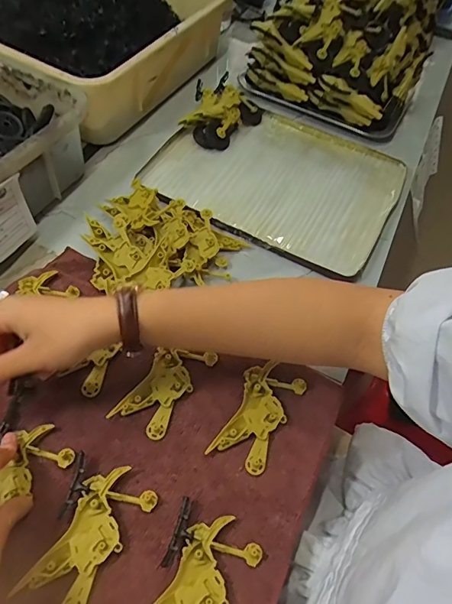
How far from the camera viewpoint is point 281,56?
60.8cm

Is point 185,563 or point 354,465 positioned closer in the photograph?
point 185,563

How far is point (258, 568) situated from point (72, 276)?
0.32m

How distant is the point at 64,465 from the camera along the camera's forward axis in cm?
34.9

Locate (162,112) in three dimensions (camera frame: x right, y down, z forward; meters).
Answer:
(-0.093, -0.277, 0.641)

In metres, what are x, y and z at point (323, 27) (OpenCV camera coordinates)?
(0.134, -0.376, 0.600)

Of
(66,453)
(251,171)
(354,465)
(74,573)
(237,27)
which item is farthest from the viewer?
(237,27)

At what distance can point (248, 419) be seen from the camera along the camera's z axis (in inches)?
15.09

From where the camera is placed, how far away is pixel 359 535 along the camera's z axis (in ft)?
1.04

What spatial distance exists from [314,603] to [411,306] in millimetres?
235

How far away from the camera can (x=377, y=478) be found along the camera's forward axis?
40.1cm

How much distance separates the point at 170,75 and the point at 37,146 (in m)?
0.28

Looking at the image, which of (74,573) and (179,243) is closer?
(74,573)

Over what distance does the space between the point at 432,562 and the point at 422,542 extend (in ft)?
0.05

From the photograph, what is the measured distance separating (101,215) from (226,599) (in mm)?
398

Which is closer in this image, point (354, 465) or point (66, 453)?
point (66, 453)

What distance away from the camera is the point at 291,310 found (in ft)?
1.06

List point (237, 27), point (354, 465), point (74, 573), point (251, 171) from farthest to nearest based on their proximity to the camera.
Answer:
point (237, 27)
point (251, 171)
point (354, 465)
point (74, 573)

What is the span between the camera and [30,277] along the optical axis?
442mm

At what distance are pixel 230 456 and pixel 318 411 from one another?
0.09 meters

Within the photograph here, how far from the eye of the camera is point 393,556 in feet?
0.77

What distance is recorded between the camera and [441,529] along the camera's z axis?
21.5 cm

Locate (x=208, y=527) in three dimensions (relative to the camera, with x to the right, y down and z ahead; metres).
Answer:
(-0.013, 0.170, 0.332)
